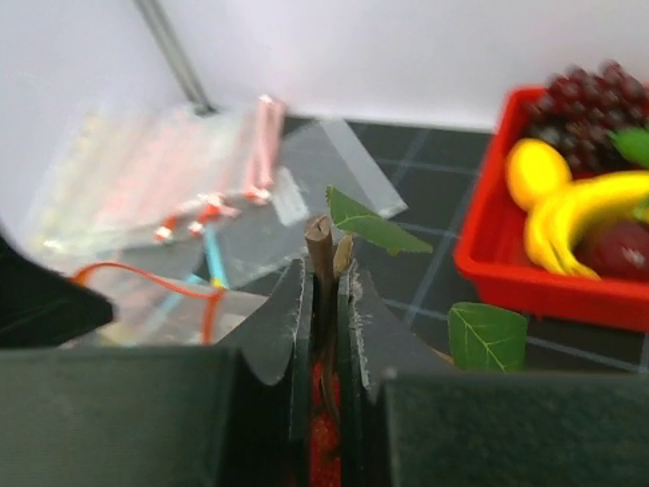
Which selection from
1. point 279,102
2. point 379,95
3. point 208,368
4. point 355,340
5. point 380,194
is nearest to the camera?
point 208,368

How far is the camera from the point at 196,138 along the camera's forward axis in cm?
87.3

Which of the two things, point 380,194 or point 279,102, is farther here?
point 279,102

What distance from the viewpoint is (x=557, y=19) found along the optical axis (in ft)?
1.845

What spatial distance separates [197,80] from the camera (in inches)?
38.22

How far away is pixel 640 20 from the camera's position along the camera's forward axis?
52.2 cm

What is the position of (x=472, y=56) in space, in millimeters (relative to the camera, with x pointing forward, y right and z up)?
(649, 189, 239)

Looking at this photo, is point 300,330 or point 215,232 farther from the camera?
point 215,232

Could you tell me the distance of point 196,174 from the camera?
31.70 inches

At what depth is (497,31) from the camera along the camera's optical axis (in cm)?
60.8

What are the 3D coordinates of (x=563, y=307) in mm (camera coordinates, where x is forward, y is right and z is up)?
(467, 215, -57)

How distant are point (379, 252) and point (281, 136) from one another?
32.1cm

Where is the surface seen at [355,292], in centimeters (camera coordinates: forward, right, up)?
(11.5, 0.7, -1.1)

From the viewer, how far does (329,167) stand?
29.53 inches

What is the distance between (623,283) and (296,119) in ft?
1.936

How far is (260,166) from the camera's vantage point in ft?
2.517

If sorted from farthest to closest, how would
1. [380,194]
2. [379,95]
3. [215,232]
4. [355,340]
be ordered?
1. [379,95]
2. [215,232]
3. [380,194]
4. [355,340]

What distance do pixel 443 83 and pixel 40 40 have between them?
0.580m

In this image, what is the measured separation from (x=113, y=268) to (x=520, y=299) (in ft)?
1.761

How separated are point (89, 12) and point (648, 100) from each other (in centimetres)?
78.1

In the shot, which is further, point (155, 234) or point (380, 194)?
point (155, 234)

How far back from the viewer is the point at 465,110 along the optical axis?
2.357ft

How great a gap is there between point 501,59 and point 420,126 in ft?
0.510
